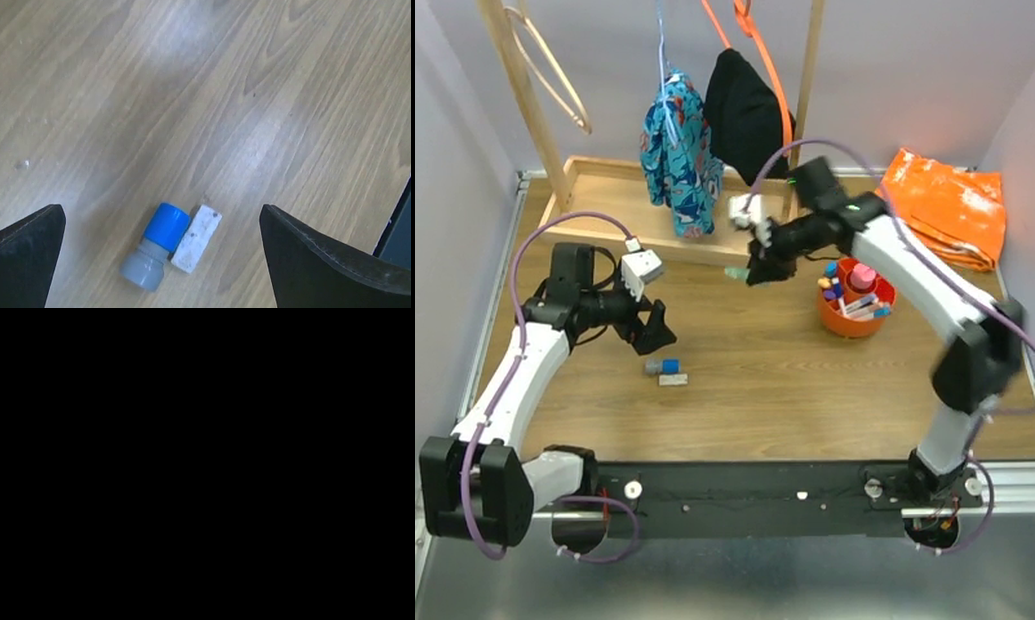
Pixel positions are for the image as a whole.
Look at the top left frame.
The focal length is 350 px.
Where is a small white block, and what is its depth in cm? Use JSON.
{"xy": [196, 236], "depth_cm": 28.3}
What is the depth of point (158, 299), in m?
0.28
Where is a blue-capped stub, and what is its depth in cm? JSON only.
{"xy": [157, 246], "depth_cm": 26.1}
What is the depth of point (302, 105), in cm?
32.7
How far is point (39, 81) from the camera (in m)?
0.28
